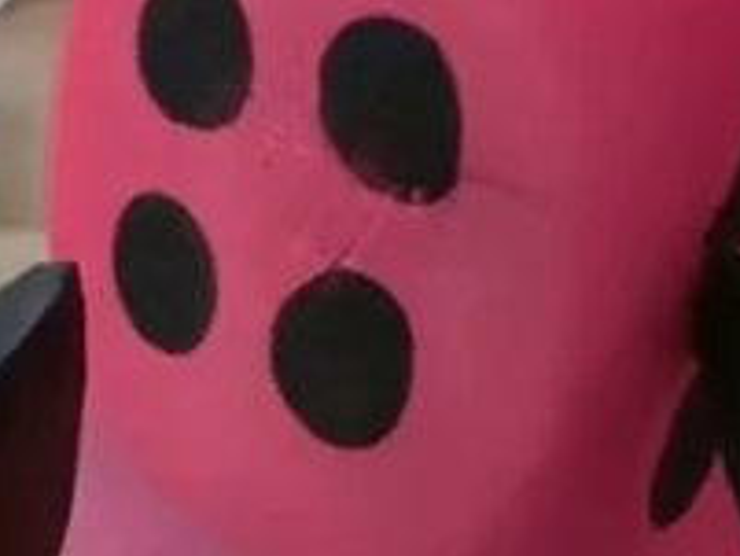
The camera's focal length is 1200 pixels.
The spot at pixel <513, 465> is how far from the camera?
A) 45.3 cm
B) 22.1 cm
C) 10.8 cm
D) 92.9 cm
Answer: C
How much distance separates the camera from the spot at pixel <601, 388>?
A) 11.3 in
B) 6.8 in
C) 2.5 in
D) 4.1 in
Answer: D
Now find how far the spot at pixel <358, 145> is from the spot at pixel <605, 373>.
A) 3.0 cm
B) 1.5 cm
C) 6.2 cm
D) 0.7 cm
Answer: A
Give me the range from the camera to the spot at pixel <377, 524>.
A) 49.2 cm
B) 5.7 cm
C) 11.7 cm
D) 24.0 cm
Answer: C
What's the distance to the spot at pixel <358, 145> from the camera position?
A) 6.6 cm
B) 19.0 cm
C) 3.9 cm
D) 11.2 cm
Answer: D
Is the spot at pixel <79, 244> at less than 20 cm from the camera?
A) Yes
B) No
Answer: A
